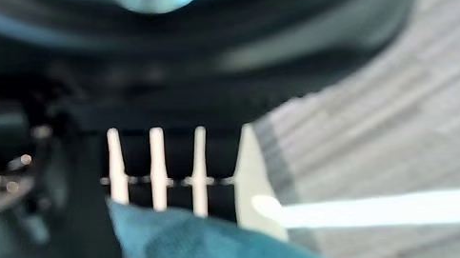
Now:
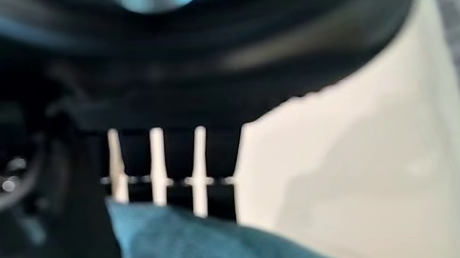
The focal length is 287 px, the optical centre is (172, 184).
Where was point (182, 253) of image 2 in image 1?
moved
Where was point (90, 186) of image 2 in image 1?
on the gripper
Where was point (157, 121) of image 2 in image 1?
on the gripper
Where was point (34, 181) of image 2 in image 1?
on the gripper
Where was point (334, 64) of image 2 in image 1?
on the gripper
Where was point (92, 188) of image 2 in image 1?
on the gripper
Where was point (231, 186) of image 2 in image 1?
on the gripper
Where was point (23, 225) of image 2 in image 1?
on the gripper
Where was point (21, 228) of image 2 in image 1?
on the gripper
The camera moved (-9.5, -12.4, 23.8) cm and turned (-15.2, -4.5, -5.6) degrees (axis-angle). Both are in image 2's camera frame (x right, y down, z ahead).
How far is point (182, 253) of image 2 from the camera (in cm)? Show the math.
Match in image 1: it moved, so can't triangulate
Depth: about 11.1 cm
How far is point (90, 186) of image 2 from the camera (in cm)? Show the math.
Match in image 1: it moves with the camera, so can't triangulate
Depth: about 7.4 cm
